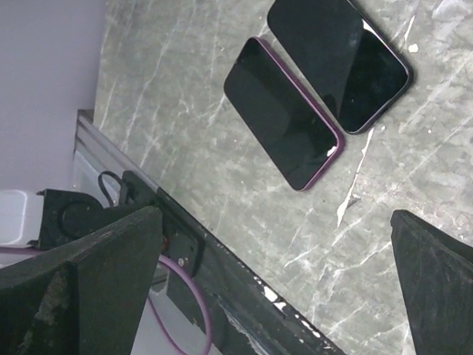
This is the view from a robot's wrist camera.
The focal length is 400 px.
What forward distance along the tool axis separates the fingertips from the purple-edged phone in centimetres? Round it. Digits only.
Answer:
19
